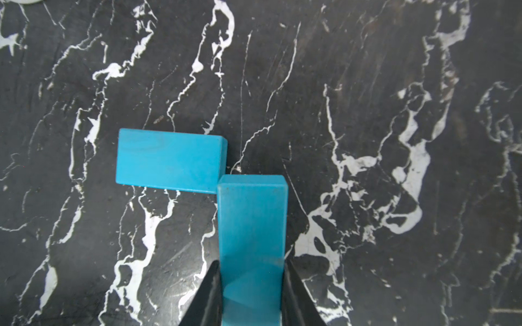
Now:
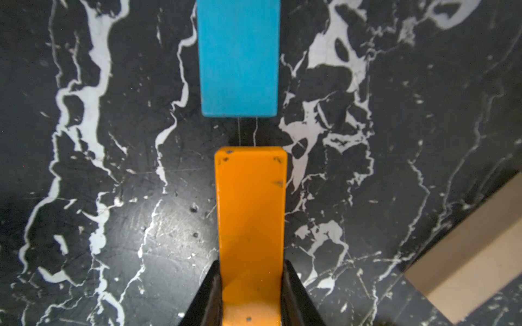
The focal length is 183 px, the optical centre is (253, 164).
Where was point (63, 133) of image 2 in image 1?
[112, 290]
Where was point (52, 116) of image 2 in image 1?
[107, 278]
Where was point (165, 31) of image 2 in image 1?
[193, 226]
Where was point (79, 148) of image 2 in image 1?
[121, 303]
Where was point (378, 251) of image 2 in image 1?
out of view
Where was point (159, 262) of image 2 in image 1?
out of view
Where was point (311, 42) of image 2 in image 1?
[296, 237]
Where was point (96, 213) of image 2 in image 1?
out of view
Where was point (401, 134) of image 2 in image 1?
[377, 310]
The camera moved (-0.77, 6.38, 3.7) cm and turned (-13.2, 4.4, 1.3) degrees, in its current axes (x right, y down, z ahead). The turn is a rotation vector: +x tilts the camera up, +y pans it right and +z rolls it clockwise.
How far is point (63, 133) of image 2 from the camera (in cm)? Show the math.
Same point in image 1: (112, 290)
Lens distortion: small, but non-square pixels can throw off triangulation
Depth ≈ 8.7 cm
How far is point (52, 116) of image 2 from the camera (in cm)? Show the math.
Same point in image 1: (107, 278)
Lens distortion: small, but non-square pixels can throw off triangulation
Depth ≈ 8.5 cm
